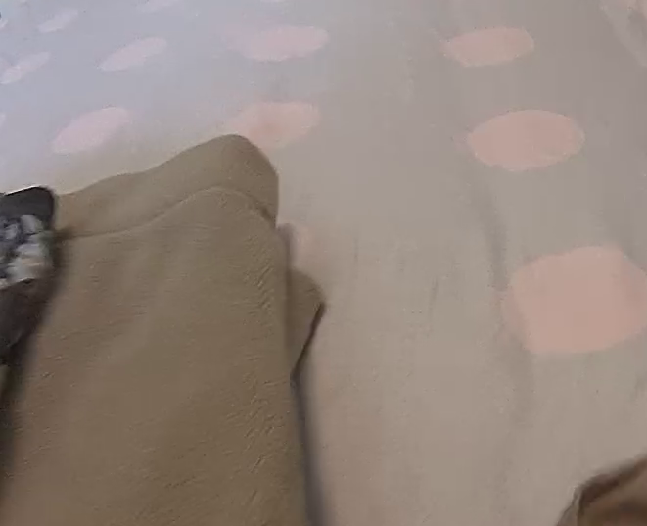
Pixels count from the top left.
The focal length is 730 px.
Question: Tell me whether the point at (x=588, y=324) is closer to the camera than the point at (x=159, y=502). Format: JSON
Answer: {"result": false}

Question: From this vantage point, how far off is the point at (x=462, y=73) in cm? Format: JSON
Answer: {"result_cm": 53.9}

Question: Could you figure out which of the point at (x=374, y=510) and the point at (x=89, y=287) is farther away? Format: JSON
Answer: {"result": "point at (x=89, y=287)"}

Question: The point at (x=153, y=411) to the point at (x=588, y=324), how far in cm? Format: JSON
Answer: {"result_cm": 19.7}

Question: Verify: the point at (x=153, y=411) has smaller depth from the camera than the point at (x=47, y=232). Format: JSON
Answer: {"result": true}

Question: How far off is the point at (x=159, y=502) from the point at (x=462, y=73) in cm? Format: JSON
Answer: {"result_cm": 42.0}

